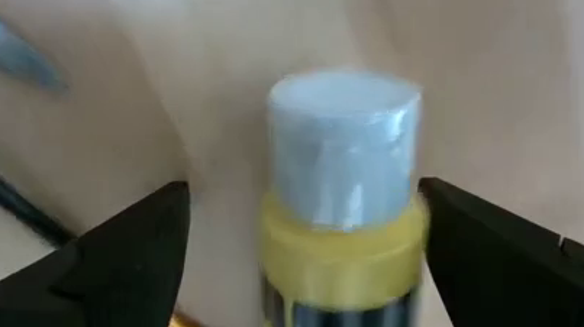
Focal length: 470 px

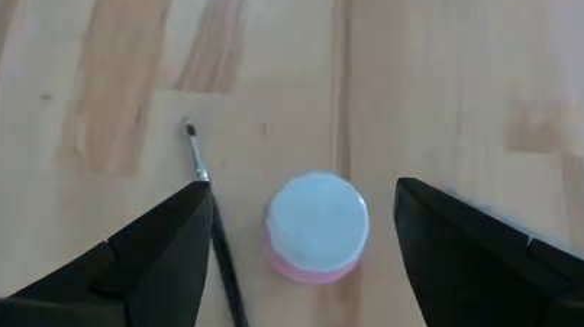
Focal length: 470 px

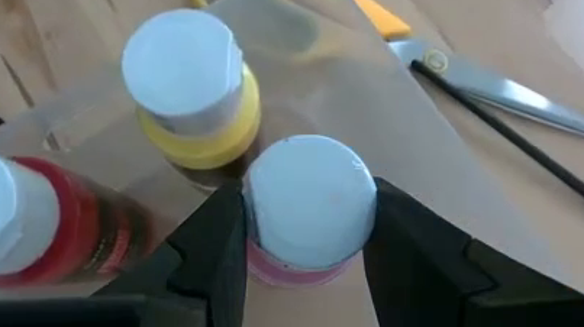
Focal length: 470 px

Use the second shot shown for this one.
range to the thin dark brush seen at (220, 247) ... 223 mm
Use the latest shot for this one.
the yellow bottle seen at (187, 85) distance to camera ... 103 mm
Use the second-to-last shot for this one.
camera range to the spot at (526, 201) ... 234 mm
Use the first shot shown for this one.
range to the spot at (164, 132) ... 111 mm
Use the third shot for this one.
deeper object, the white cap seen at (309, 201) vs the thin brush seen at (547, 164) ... the thin brush
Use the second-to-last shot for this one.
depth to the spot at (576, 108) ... 247 mm
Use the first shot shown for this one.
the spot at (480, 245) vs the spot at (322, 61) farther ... the spot at (322, 61)
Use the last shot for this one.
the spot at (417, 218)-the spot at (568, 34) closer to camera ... the spot at (417, 218)
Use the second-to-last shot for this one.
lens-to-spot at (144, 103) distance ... 240 mm
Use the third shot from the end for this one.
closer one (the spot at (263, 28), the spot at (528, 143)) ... the spot at (263, 28)
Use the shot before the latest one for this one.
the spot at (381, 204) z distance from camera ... 232 mm
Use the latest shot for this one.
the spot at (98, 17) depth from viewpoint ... 215 mm
